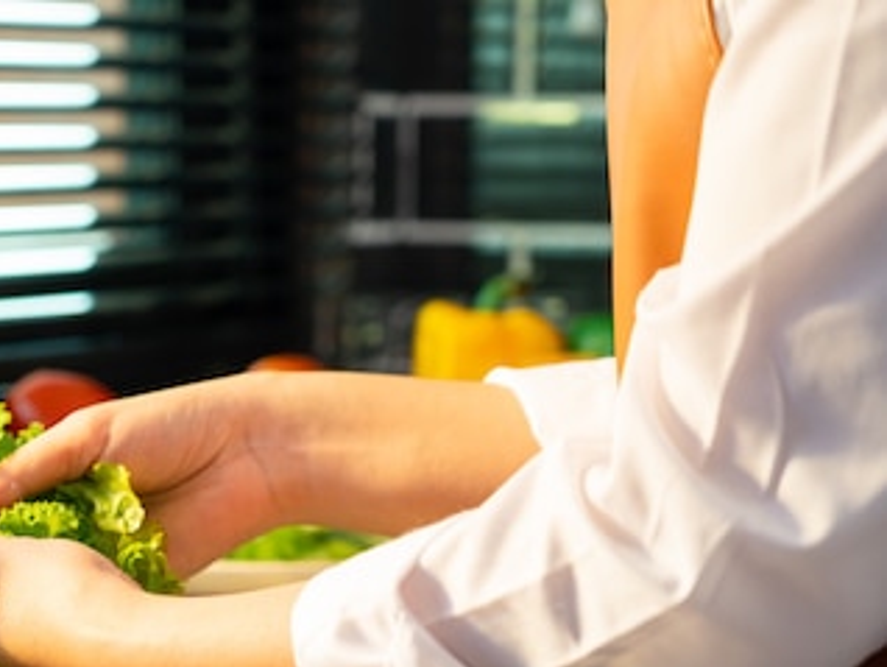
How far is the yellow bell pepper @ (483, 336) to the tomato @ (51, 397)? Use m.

About 0.54 m.

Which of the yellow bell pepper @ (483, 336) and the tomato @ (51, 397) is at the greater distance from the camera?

The yellow bell pepper.

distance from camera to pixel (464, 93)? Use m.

About 3.20 m.

